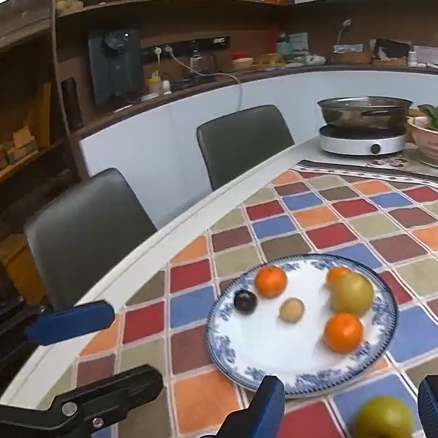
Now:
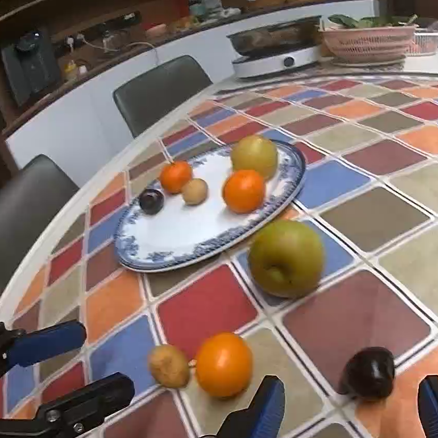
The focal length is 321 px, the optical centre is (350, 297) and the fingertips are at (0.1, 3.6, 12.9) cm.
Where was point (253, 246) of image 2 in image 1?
[361, 413]
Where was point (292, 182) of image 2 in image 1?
[385, 332]
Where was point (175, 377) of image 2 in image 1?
out of view
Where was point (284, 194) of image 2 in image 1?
[379, 346]
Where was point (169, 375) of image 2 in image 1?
out of view
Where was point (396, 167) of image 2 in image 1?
out of view
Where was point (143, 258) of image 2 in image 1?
[242, 371]
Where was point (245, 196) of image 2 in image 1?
[345, 341]
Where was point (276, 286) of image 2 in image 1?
out of view
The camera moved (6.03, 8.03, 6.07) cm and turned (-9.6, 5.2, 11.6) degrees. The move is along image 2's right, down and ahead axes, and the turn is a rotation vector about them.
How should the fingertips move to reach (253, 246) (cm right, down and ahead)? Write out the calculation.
In image 1: (361, 413)
Lens distortion: too large to triangulate
Estimated depth ~ 18.7 cm
Right of the camera ~ -5.9 cm
Down from the camera ~ -3.1 cm
Offset = (right, down, depth) - fingertips = (-5.9, -3.1, 18.7) - (0.1, 3.6, 12.9) = (-6.0, -6.7, 5.8) cm
Is that point where the fingertips would close? no
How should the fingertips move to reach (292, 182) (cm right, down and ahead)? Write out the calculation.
In image 1: (385, 332)
Lens distortion: too large to triangulate
Estimated depth ~ 27.4 cm
Right of the camera ~ -5.3 cm
Down from the camera ~ -10.4 cm
Offset = (right, down, depth) - fingertips = (-5.3, -10.4, 27.4) - (0.1, 3.6, 12.9) = (-5.4, -14.0, 14.5) cm
Is that point where the fingertips would close? no
